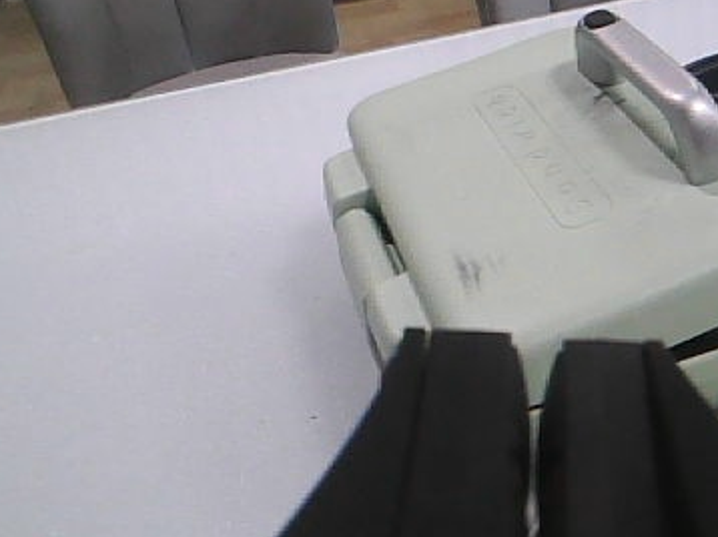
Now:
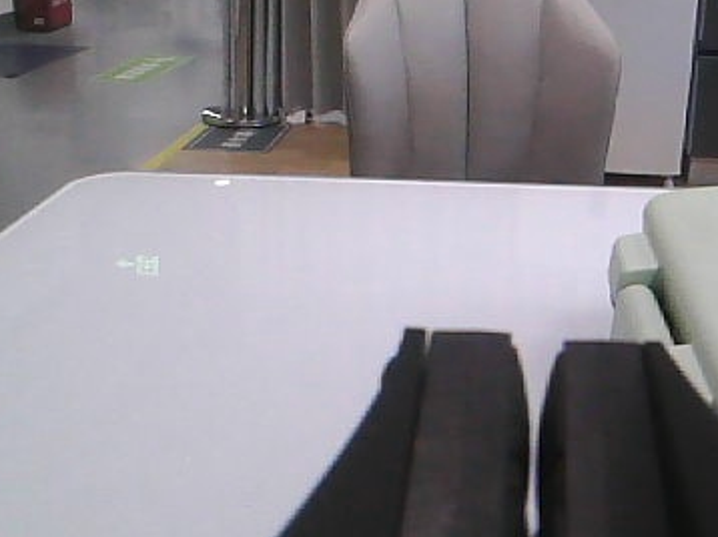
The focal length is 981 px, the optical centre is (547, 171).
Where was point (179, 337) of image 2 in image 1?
out of view
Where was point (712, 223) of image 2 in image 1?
[412, 128]
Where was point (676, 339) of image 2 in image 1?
[398, 258]
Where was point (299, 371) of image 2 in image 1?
[34, 370]
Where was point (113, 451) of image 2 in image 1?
out of view
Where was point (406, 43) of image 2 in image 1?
out of view
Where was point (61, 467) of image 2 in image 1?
out of view
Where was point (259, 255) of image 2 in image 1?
out of view
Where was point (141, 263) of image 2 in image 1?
out of view
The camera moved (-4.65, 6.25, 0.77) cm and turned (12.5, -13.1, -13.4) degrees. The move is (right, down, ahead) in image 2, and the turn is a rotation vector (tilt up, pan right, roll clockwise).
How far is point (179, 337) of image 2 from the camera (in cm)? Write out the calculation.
Match in image 1: out of view, so can't triangulate
Estimated depth ≈ 59.0 cm
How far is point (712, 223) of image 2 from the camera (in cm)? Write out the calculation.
Match in image 1: (412, 128)
Lens distortion: small
With the camera's turn undone = (412, 128) rotated by (-12.5, 13.1, 13.4) degrees = (624, 338)
Disparity in y = 338 − 223 = 115 px
Pixels from centre = 338 − 171 = 167 px
Depth = (focal length × move down − pixels from centre × move ahead) / disparity = (981 × 6.25 − 167 × 0.77) / 115 = (6131.25 − 128.59) / 115 = 6002.66 / 115 = 52.2 cm
